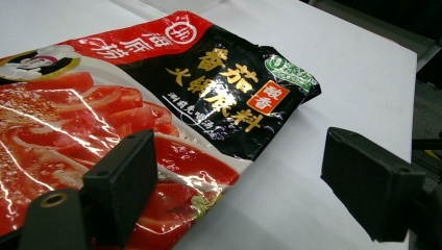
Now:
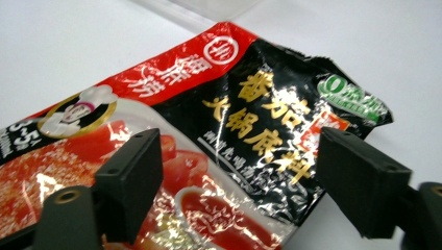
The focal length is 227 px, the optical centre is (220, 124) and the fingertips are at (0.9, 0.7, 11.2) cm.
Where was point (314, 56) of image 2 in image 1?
[261, 45]
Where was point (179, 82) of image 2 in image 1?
[143, 51]
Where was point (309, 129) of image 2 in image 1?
[258, 94]
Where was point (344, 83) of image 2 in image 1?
[284, 62]
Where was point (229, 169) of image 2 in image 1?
[191, 121]
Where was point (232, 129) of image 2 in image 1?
[193, 91]
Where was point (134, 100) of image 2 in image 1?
[99, 59]
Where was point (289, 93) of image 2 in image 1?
[241, 66]
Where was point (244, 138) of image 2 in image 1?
[204, 97]
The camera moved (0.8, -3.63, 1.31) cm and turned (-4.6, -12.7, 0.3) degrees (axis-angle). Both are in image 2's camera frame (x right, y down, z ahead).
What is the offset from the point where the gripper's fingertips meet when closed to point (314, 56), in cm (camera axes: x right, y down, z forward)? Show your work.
In image 1: (261, 45)
Lens distortion: small
With the camera's turn undone = (261, 45) rotated by (4.6, 12.7, -0.3) degrees = (318, 17)
Disparity in y = 17 - 56 = -39 px
Pixels from centre = 17 - 124 = -107 px
Depth = (focal length * move down - pixels from centre * move ahead) / disparity = (227 * (-3.63) - (-107) * 1.31) / (-39) = (-824.01 - (-140.17)) / (-39) = -683.84 / (-39) = 17.5 cm
Right of the camera = (x - centre x) * depth / focal length = (314 - 220) * 17.5 / 227 = 7.2 cm
Down from the camera = (y - centre y) * depth / focal length = (56 - 124) * 17.5 / 227 = -5.2 cm
Offset = (right, down, depth) - fingertips = (7.2, -5.2, 17.5) - (0.9, 0.7, 11.2) = (6.3, -5.9, 6.3) cm
If I closed now, would that point be between the fingertips? no
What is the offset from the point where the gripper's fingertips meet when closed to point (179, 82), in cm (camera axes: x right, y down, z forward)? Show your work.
In image 1: (143, 51)
Lens distortion: small
With the camera's turn undone = (143, 51) rotated by (4.6, 12.7, -0.3) degrees = (194, 35)
Disparity in y = 35 - 82 = -47 px
Pixels from centre = 35 - 124 = -89 px
Depth = (focal length * move down - pixels from centre * move ahead) / disparity = (227 * (-3.63) - (-89) * 1.31) / (-47) = (-824.01 - (-116.59)) / (-47) = -707.42 / (-47) = 15.1 cm
Right of the camera = (x - centre x) * depth / focal length = (179 - 220) * 15.1 / 227 = -2.7 cm
Down from the camera = (y - centre y) * depth / focal length = (82 - 124) * 15.1 / 227 = -2.8 cm
Offset = (right, down, depth) - fingertips = (-2.7, -2.8, 15.1) - (0.9, 0.7, 11.2) = (-3.6, -3.5, 3.9) cm
If I closed now, would that point be between the fingertips? no
